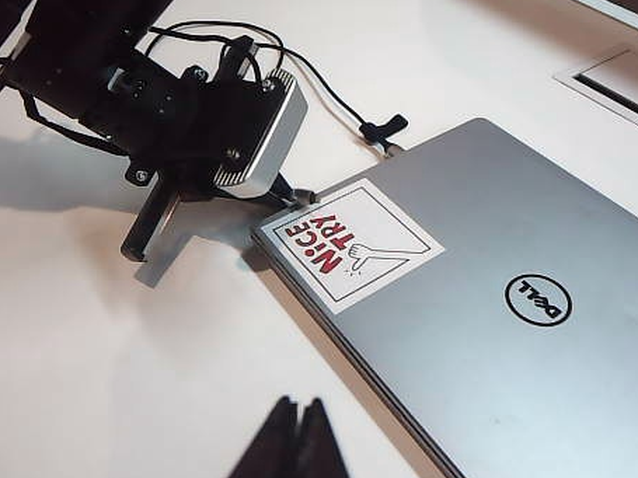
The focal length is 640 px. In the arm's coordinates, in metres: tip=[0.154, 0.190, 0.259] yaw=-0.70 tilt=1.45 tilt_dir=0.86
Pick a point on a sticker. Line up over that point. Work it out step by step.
Sticker: at (349, 243)
Where the gripper would land: below the picture
Offset right in the picture ≈ 0.009 m
Offset up in the picture ≈ 0.256 m
Picture right, in the arm's axes = (cos(yaw), sin(yaw)) = (cos(-0.70), sin(-0.70)) = (0.765, -0.644)
Picture up, in the arm's axes = (-sin(yaw), cos(yaw)) = (0.644, 0.765)
Move = offset right × picture right + offset up × picture up = 0.009 × (0.765, -0.644) + 0.256 × (0.644, 0.765) = (0.172, 0.190) m
New position = tip + move = (0.154, 0.190) + (0.172, 0.190) = (0.326, 0.380) m
Distance to move = √(0.172² + 0.190²) = 0.256 m
Lined up already (within 0.02 m)? 0.256 ≥ 0.02, so no
